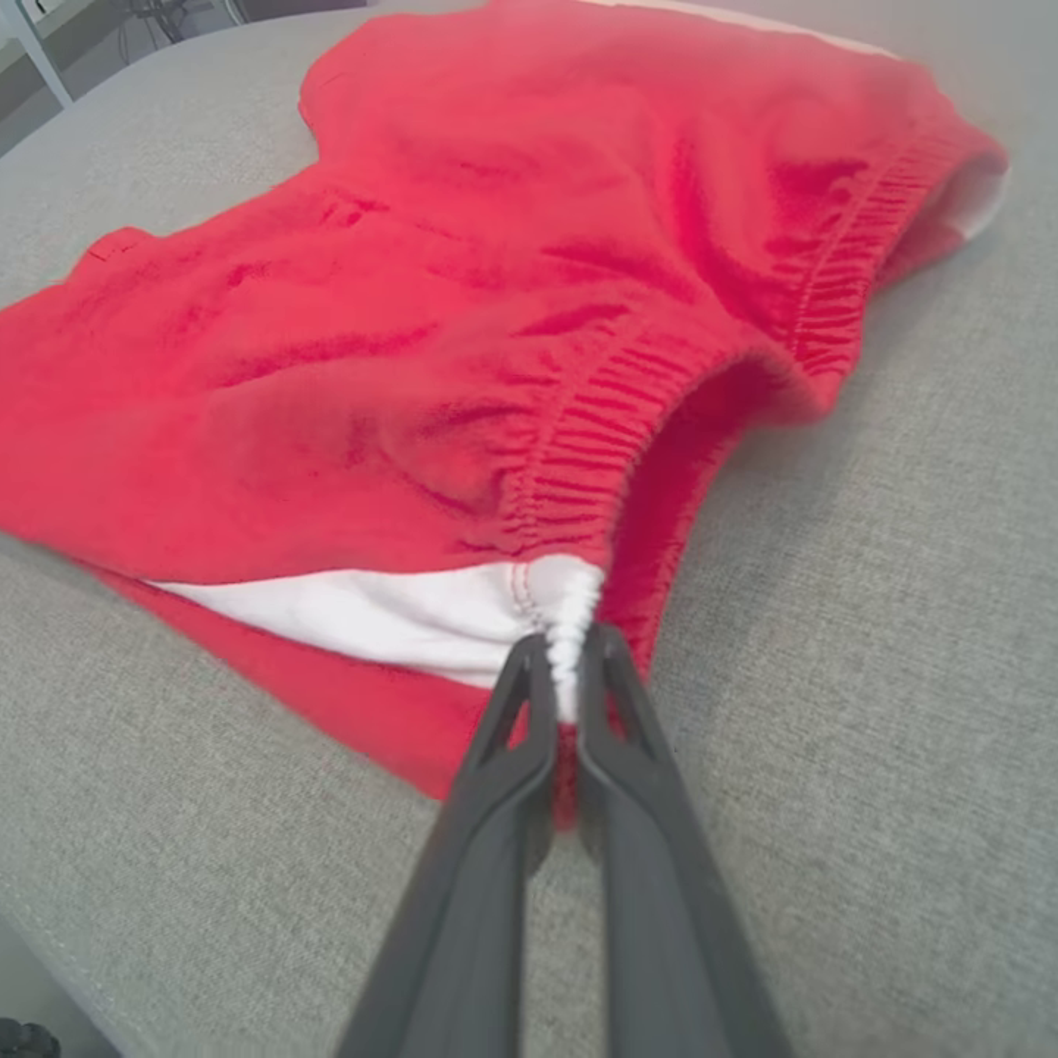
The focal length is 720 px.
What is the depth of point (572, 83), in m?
0.237
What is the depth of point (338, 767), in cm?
16.8
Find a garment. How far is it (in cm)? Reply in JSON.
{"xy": [566, 259], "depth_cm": 18.7}
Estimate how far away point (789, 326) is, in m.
0.163
